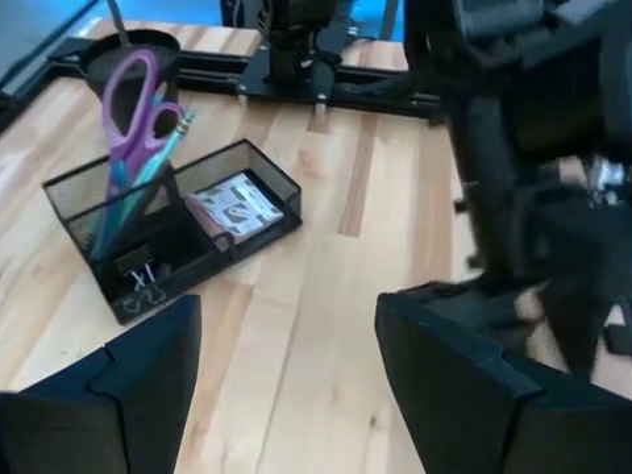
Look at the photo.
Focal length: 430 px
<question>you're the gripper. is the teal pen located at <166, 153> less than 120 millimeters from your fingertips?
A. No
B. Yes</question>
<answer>A</answer>
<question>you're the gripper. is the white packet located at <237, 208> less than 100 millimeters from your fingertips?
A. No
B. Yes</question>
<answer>A</answer>
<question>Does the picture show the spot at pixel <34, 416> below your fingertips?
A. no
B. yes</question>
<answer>B</answer>
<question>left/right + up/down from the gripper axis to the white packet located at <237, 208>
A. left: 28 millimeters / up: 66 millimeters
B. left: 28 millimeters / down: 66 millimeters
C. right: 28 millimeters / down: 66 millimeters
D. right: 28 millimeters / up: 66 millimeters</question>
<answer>B</answer>
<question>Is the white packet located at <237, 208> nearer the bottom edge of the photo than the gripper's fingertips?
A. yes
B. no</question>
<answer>B</answer>
